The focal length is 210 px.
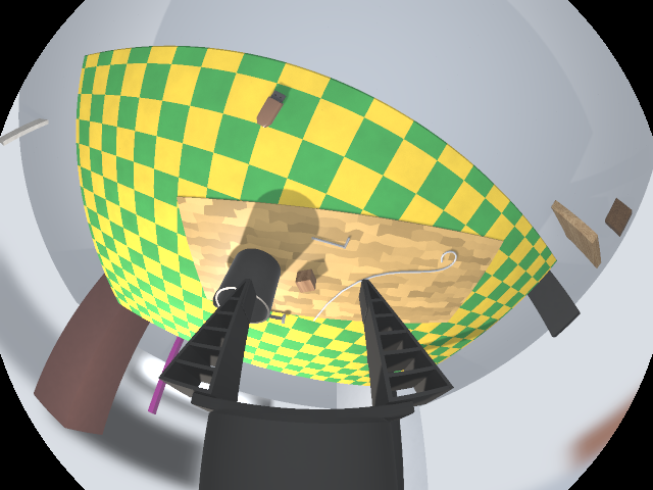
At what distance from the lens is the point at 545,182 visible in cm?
81.0

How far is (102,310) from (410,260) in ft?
5.493

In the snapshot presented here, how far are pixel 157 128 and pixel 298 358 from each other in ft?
1.942

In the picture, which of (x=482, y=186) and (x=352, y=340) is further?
(x=352, y=340)

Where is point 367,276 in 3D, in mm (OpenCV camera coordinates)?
(65, 49, 328)

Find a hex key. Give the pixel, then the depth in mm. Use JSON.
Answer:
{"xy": [333, 243], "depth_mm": 290}

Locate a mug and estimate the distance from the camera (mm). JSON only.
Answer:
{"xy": [261, 278], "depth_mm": 269}

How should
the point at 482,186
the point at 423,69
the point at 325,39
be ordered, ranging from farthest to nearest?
the point at 423,69
the point at 325,39
the point at 482,186

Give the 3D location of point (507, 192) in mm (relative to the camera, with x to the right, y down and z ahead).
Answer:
(1043, -302, 895)

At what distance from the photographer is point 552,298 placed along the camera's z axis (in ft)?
3.210

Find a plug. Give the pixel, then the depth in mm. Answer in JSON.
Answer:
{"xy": [270, 109], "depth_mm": 186}

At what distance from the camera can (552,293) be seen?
3.255ft

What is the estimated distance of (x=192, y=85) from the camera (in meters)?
0.167

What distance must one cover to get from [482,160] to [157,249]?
4.214 feet

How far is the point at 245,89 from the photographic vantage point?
179 mm

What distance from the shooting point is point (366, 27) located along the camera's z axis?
1.716 feet

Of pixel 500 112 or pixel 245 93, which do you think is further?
pixel 500 112

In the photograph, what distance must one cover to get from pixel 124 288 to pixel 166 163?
0.464 m

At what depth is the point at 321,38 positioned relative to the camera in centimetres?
56.6

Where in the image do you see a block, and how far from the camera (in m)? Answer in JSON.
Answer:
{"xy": [305, 281], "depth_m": 0.305}

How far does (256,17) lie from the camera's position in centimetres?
48.8
